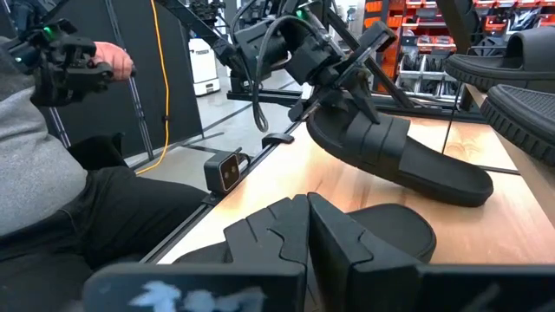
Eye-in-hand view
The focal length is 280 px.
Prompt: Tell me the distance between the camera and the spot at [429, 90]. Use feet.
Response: 6.1 feet or so.

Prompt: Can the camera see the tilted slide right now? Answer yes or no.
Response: Yes

